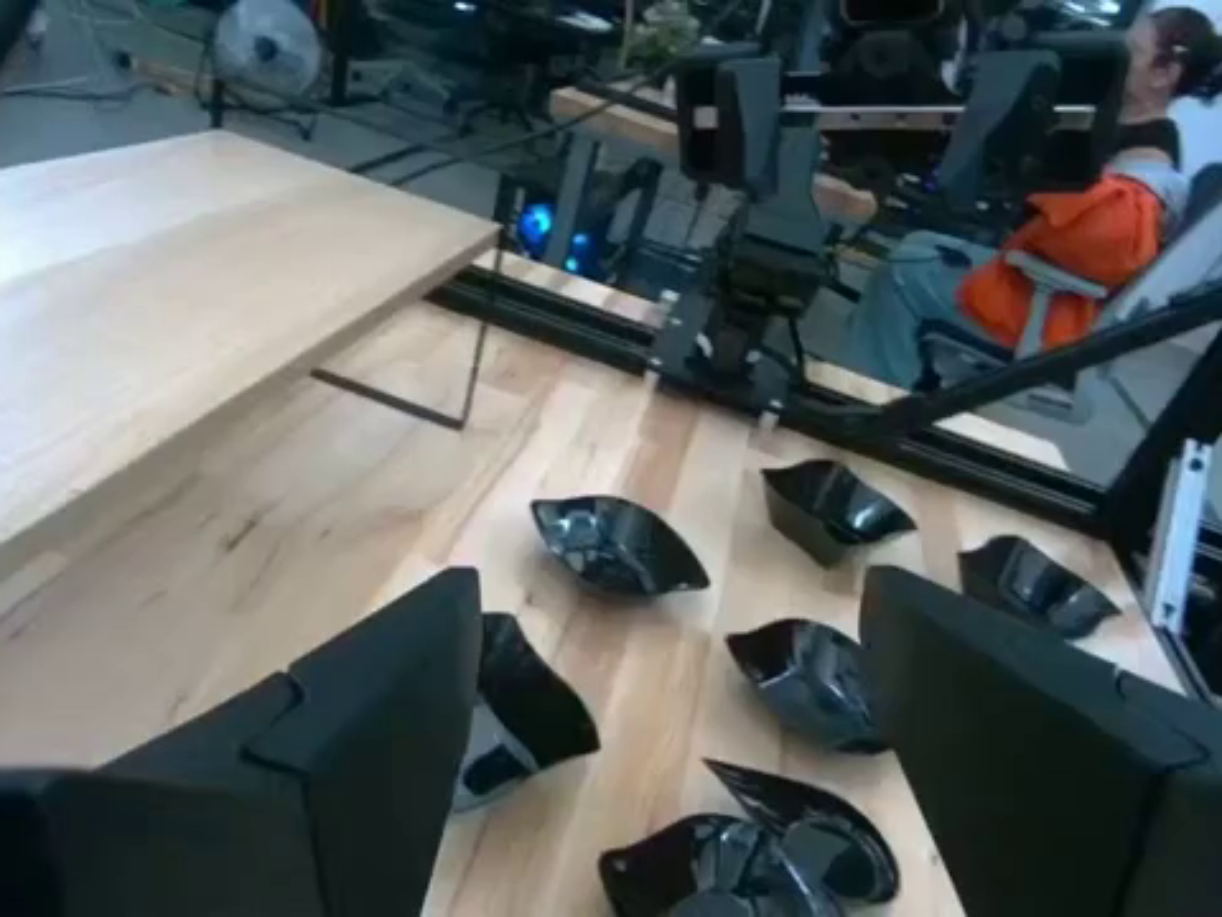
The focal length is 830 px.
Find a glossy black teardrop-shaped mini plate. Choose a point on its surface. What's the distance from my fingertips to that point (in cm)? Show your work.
Where the fingertips would meet: at (677, 610), depth ≈ 11.0 cm
Glossy black teardrop-shaped mini plate: at (622, 548), depth ≈ 49.2 cm
Forward = object depth - fingertip depth = 49.2 - 11.0 = 38.2 cm
Right of the fingertips ≈ 0.3 cm
Down from the fingertips ≈ 3.0 cm
Straight-line distance = sqrt(forward^2 + right^2 + down^2) = sqrt(38.2^2 + 0.3^2 + 3.0^2) = 38.3 cm
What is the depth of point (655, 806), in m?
0.366
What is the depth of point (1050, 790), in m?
0.069
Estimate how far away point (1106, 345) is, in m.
0.623
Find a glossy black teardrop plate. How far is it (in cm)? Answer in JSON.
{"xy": [1017, 582], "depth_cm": 56.2}
